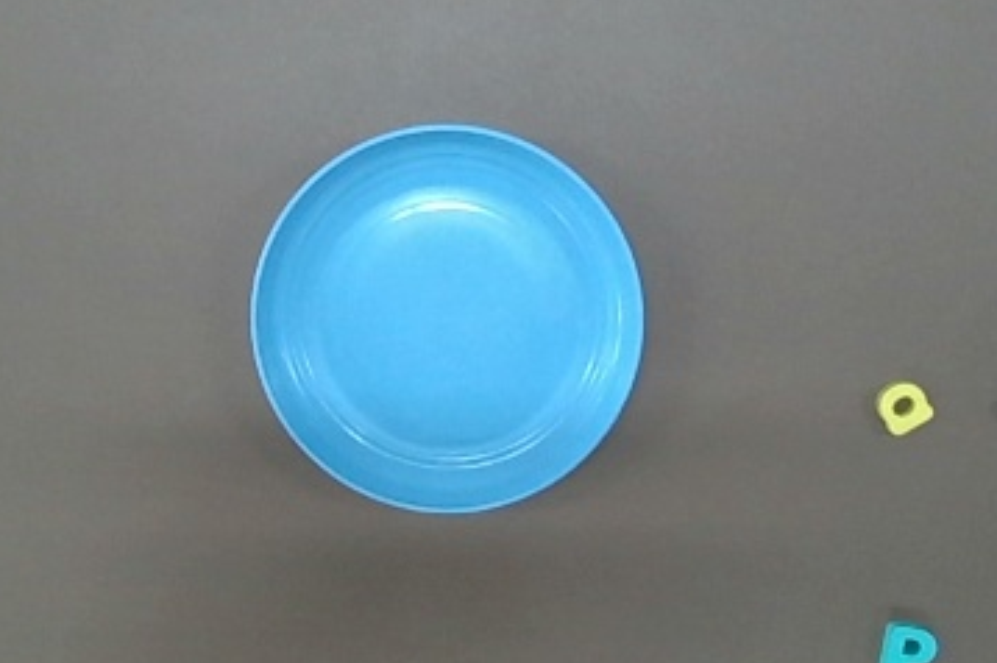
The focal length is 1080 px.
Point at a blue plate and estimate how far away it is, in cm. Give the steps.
Pixel: (449, 296)
Edge pixels: (252, 318), (641, 318)
Size in the image = 641 − 252 = 389 px
True size ≈ 19.7 cm
Distance = focal length × true size ÷ size in the image = 1080 × 19.7 ÷ 389 = 54.7 cm
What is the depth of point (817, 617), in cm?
57.9
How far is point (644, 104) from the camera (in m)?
0.553
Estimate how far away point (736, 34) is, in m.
0.547
